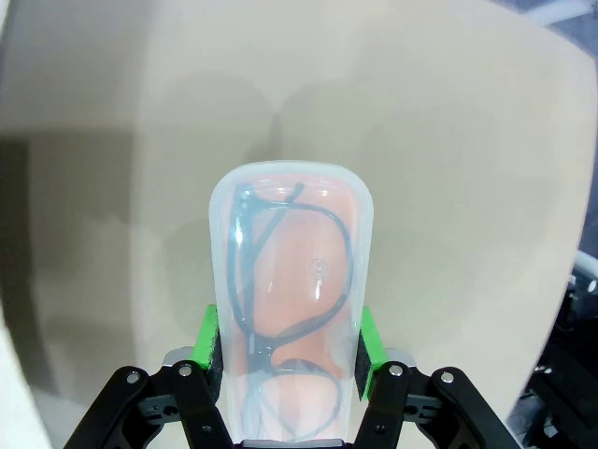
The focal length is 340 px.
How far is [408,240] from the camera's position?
0.665ft

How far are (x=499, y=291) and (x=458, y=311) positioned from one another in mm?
37

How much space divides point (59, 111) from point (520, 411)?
6.482 ft

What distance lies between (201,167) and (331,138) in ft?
0.244

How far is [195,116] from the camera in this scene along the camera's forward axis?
0.569 feet

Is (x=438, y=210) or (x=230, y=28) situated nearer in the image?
(x=230, y=28)

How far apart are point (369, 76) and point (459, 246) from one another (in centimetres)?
12.1

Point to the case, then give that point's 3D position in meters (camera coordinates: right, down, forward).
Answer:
[291, 270], at (-0.003, 0.015, 0.124)

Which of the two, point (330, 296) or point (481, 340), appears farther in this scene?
point (481, 340)

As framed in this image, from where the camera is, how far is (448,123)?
0.594 ft

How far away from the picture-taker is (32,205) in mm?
181

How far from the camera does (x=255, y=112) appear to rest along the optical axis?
0.573 ft

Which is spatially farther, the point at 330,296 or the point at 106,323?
the point at 106,323

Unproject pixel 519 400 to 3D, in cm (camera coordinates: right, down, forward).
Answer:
(107.6, 82.9, 125.4)

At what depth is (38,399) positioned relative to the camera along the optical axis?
0.781ft

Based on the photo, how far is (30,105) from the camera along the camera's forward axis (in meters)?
0.161

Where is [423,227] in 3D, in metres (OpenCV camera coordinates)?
(0.077, -0.002, 0.200)

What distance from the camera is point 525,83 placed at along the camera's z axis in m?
0.174
